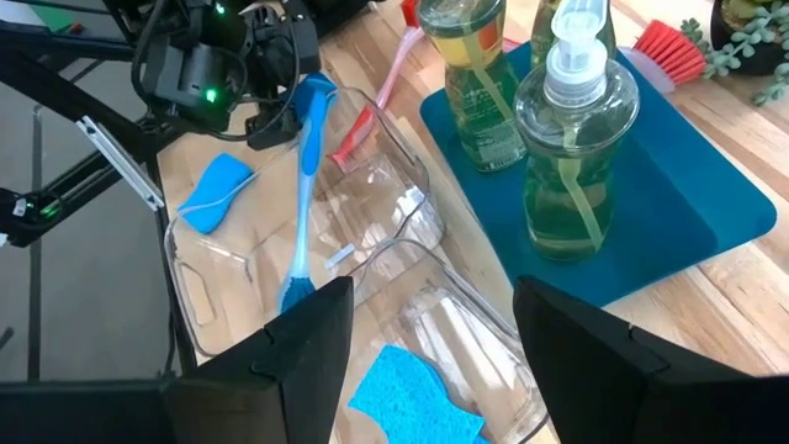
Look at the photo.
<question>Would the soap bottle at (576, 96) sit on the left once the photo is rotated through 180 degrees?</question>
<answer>yes</answer>
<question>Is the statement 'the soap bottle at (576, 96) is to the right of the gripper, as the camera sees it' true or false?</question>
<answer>true</answer>
